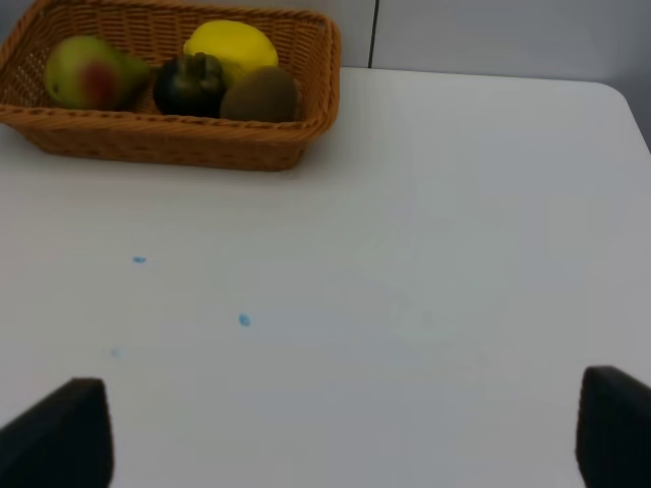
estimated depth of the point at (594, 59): 0.699 m
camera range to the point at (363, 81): 0.711 m
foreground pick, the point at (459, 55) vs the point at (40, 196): The point at (40, 196)
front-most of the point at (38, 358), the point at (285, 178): The point at (38, 358)
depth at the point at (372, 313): 0.482 m
